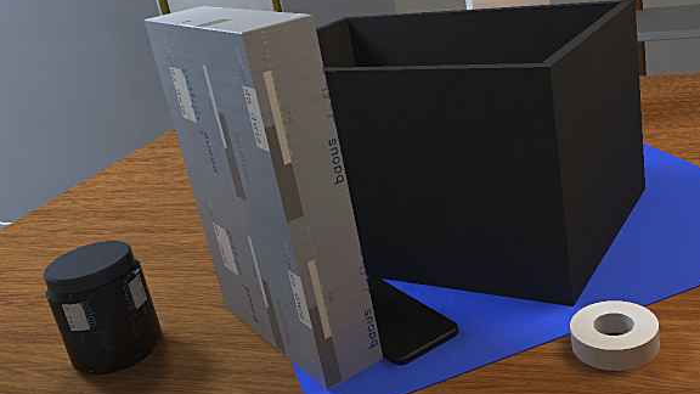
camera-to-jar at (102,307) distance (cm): 69.3
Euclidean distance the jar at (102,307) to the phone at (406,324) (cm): 26.7
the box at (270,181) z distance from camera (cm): 56.6
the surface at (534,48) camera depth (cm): 84.2
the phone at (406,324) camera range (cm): 67.6
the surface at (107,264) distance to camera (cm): 69.7
